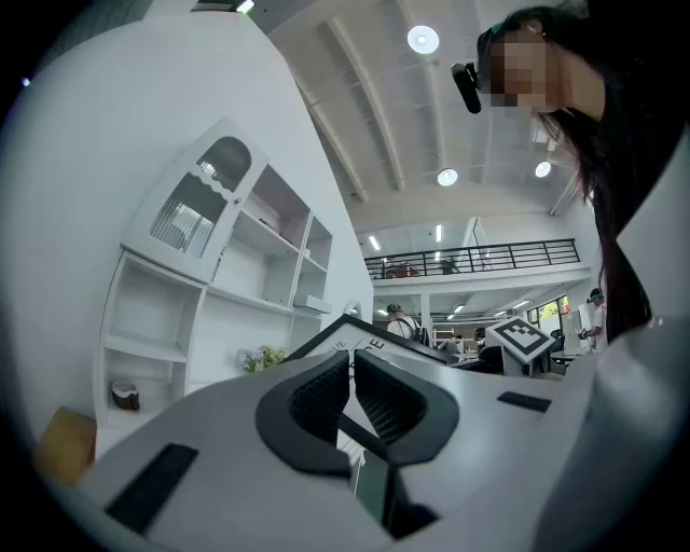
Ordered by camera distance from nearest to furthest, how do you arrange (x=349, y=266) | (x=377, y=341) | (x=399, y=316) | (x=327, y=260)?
(x=377, y=341), (x=327, y=260), (x=399, y=316), (x=349, y=266)

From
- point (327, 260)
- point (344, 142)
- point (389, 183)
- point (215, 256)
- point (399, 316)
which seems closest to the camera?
point (215, 256)

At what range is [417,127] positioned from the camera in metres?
3.258

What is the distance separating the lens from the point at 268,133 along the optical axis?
3.093 ft

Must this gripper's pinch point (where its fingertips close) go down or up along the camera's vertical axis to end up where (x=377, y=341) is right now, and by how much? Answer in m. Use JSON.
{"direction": "down", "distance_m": 0.052}

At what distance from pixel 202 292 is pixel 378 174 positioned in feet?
18.563

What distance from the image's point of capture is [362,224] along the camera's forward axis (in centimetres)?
565.4

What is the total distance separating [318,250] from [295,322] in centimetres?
56.0

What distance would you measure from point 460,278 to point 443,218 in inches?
82.77

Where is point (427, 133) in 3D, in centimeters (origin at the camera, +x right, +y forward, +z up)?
(218.7, 331.8, 378.0)

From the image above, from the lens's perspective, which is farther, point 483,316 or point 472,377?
point 483,316

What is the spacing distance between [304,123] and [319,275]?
5.566 feet

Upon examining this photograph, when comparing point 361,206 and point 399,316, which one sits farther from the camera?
point 361,206

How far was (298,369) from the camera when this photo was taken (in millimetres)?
79

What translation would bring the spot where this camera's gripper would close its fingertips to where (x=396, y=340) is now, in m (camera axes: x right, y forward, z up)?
(0.068, 0.124, -0.050)

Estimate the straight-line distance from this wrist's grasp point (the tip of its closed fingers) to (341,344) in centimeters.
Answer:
14.6

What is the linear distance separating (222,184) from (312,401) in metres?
0.726

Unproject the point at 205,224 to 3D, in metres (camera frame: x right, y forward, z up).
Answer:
(-0.473, 0.434, 0.162)

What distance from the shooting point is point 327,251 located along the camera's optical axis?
3.927 feet

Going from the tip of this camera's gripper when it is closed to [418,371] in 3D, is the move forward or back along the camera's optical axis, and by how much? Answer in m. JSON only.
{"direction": "back", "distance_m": 0.036}

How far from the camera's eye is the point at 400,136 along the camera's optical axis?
3.579 meters

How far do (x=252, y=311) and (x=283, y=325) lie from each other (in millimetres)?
252

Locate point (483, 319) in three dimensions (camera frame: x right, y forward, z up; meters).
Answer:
(5.124, 4.912, -1.752)

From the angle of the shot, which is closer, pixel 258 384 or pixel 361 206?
pixel 258 384

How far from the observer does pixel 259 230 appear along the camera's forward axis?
2.291 feet

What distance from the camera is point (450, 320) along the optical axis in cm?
540.9

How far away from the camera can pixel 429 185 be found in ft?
15.965
